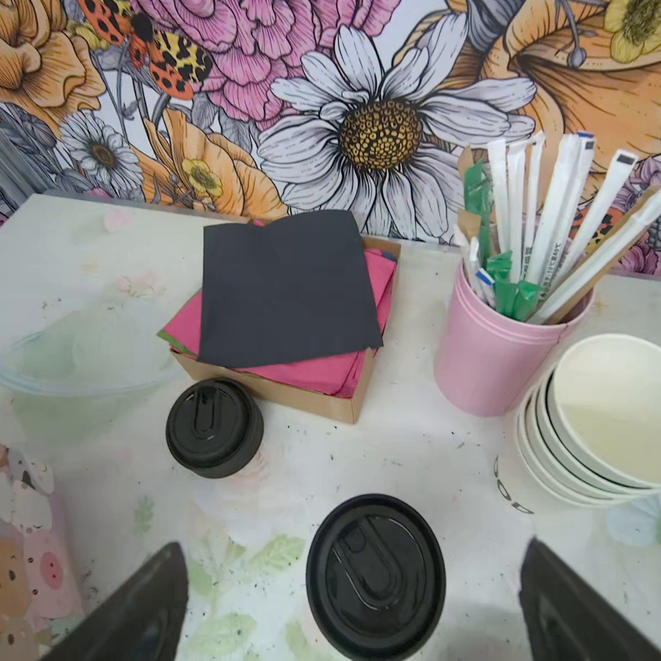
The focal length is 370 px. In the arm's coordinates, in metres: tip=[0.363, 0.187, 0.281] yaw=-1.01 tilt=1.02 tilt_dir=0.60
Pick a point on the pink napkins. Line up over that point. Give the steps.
Pink napkins: pixel (309, 371)
Where the gripper would land: (370, 578)
Offset right in the picture ≈ -0.064 m
Offset up in the picture ≈ 0.176 m
Picture right, in the arm's axes = (cos(yaw), sin(yaw)) = (cos(-1.01), sin(-1.01)) = (0.532, -0.847)
Picture up, in the arm's axes = (-sin(yaw), cos(yaw)) = (0.847, 0.532)
Move = offset right × picture right + offset up × picture up = -0.064 × (0.532, -0.847) + 0.176 × (0.847, 0.532) = (0.115, 0.148) m
Target = tip + move = (0.363, 0.187) + (0.115, 0.148) = (0.478, 0.335) m
Distance to move = √(0.115² + 0.148²) = 0.187 m
Lined up before moving (within 0.02 m)? 0.187 ≥ 0.02, so no
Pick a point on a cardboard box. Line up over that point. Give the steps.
Cardboard box: pixel (337, 403)
Where the gripper would land: (370, 578)
Offset right in the picture ≈ -0.033 m
Offset up in the picture ≈ 0.140 m
Picture right, in the arm's axes = (cos(yaw), sin(yaw)) = (cos(-1.01), sin(-1.01)) = (0.532, -0.847)
Picture up, in the arm's axes = (-sin(yaw), cos(yaw)) = (0.847, 0.532)
Move = offset right × picture right + offset up × picture up = -0.033 × (0.532, -0.847) + 0.140 × (0.847, 0.532) = (0.101, 0.102) m
Target = tip + move = (0.363, 0.187) + (0.101, 0.102) = (0.464, 0.289) m
Distance to move = √(0.101² + 0.102²) = 0.144 m
Lined up before moving (within 0.02 m)? 0.144 ≥ 0.02, so no
